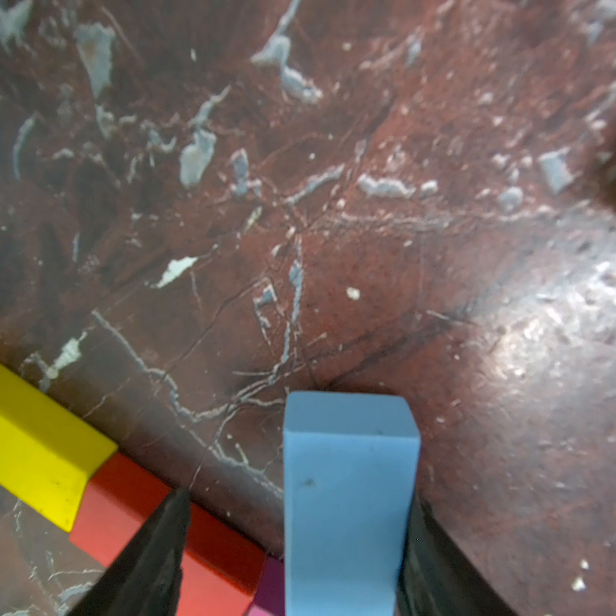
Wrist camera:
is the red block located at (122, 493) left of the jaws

Yes

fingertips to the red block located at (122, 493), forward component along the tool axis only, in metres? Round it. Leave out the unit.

0.01

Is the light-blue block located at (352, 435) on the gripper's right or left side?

right

